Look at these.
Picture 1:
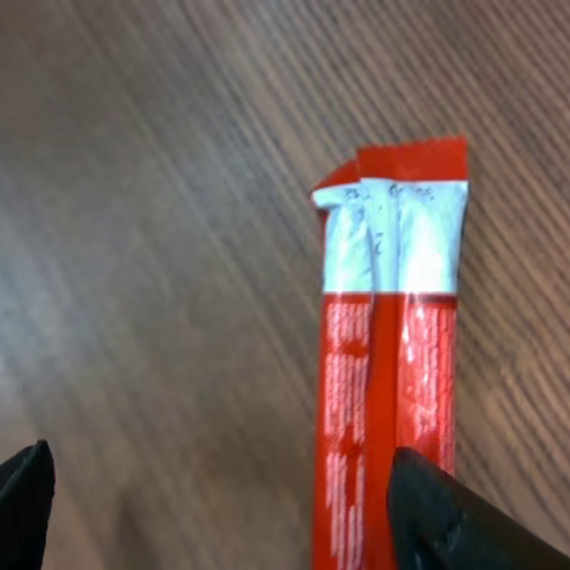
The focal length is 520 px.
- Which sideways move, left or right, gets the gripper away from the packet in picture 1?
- left
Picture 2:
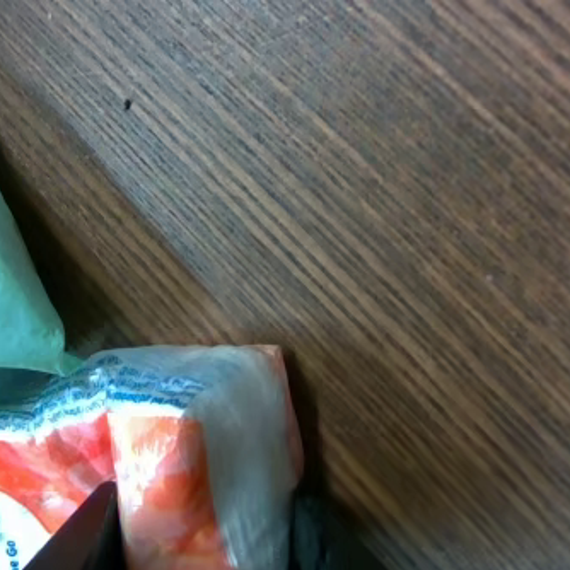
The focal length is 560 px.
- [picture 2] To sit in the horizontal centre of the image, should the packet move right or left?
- right
